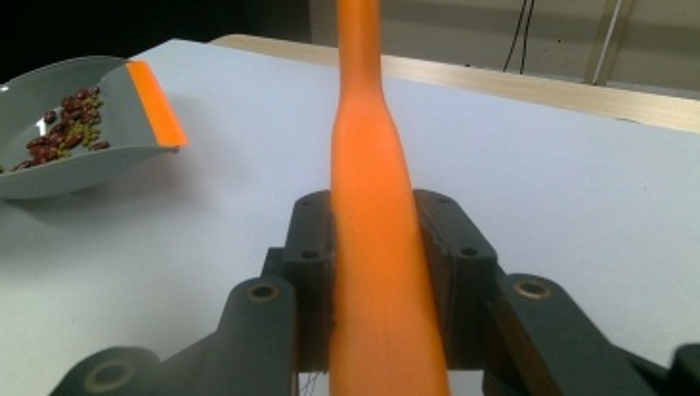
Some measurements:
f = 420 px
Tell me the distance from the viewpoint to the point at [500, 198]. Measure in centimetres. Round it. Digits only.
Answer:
26
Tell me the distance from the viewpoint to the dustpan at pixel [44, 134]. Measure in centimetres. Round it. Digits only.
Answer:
34
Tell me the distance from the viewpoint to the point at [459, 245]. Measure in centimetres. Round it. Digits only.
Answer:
8
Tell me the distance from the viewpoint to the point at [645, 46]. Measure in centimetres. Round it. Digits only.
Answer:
117
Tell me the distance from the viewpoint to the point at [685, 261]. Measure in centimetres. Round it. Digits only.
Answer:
21
